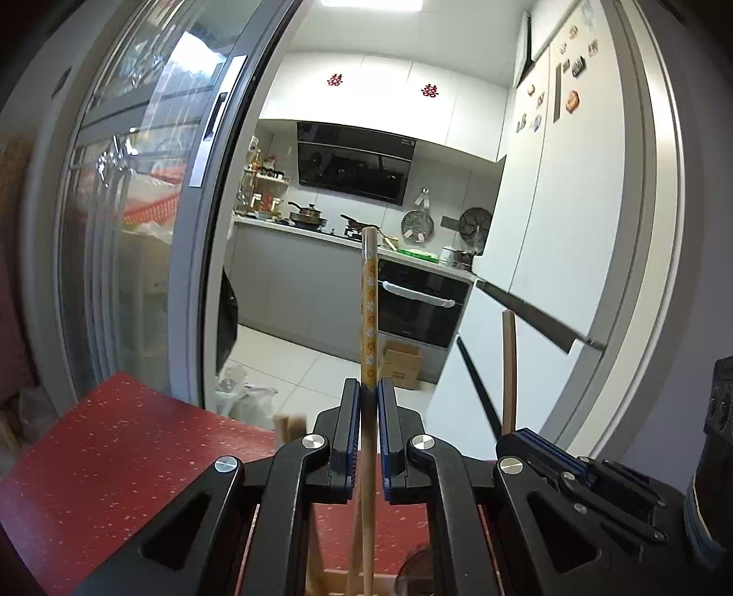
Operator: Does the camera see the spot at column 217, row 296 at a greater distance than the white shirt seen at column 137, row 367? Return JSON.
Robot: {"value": null}
